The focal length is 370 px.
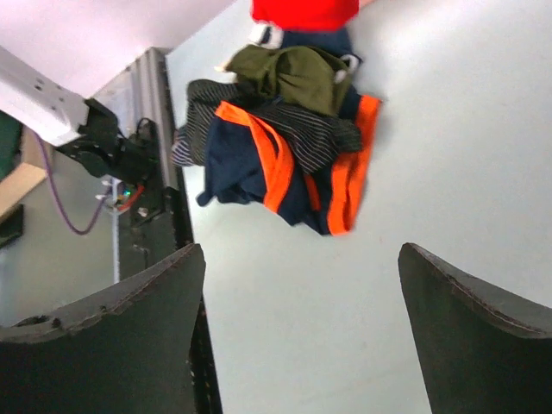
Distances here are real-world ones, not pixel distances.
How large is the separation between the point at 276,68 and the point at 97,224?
1.394 ft

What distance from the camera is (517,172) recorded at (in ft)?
1.11

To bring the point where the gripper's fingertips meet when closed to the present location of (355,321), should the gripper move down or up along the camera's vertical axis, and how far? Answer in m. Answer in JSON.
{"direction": "down", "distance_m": 0.099}

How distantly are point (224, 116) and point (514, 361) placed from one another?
41.3cm

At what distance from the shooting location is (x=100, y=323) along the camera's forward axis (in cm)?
7.6

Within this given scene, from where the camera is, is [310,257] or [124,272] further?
[124,272]

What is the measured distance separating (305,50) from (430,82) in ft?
0.51

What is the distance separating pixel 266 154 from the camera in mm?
415

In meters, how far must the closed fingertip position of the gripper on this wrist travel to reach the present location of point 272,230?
0.32

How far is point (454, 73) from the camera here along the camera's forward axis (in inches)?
16.10

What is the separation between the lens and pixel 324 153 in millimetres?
410

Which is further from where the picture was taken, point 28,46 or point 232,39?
point 28,46

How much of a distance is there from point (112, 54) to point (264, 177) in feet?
1.88

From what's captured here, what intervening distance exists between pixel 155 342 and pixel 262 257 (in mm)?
364

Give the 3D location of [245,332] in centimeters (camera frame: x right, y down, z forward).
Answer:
(-3.5, 14.8, 44.0)

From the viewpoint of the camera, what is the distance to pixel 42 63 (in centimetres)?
79.3

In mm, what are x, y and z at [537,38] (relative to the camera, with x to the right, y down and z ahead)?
(278, -179, 371)

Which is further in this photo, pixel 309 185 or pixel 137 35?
pixel 137 35

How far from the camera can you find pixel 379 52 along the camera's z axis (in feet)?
1.56

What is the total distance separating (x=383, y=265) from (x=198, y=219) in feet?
0.93

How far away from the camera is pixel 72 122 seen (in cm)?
50.9

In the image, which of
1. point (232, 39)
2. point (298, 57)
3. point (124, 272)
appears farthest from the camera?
point (232, 39)

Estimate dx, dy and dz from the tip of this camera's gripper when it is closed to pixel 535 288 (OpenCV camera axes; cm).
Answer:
(21.1, 5.2, 15.0)

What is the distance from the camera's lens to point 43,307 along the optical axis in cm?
67.5

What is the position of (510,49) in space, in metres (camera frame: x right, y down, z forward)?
(0.255, -0.172, 0.383)

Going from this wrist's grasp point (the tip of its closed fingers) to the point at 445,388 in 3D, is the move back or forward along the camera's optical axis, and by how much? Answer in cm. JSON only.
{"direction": "back", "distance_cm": 5.1}

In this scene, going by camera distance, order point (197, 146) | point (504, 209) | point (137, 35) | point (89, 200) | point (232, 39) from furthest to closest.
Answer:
point (137, 35) > point (89, 200) > point (232, 39) > point (197, 146) > point (504, 209)
